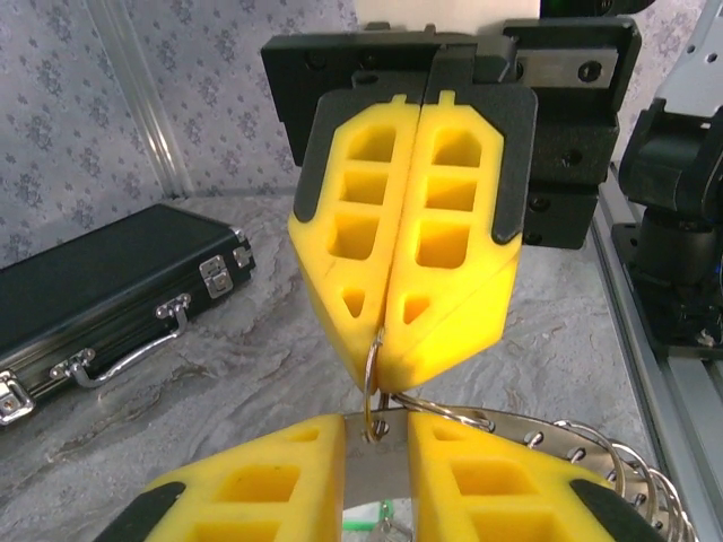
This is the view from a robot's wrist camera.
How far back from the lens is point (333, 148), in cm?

~10.4 cm

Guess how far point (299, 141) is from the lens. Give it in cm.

~14.5 cm

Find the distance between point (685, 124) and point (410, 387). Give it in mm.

~335 mm

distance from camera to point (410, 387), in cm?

~9.2 cm

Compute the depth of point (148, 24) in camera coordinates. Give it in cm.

~72.8 cm

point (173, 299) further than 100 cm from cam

no

